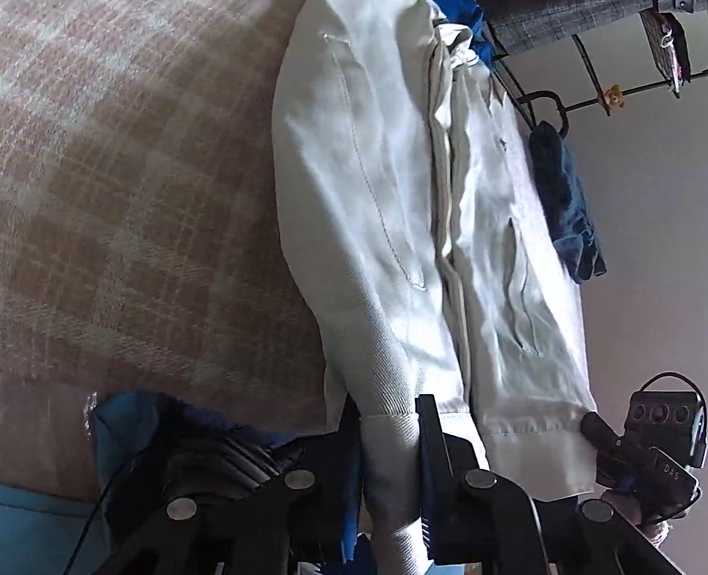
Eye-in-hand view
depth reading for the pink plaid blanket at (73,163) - 120 mm
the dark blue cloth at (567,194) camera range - 594 mm
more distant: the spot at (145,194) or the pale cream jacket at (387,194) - the pale cream jacket at (387,194)
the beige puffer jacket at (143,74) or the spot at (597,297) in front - beige puffer jacket not visible
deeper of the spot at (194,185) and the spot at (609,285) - the spot at (609,285)
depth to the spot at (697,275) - 982 mm
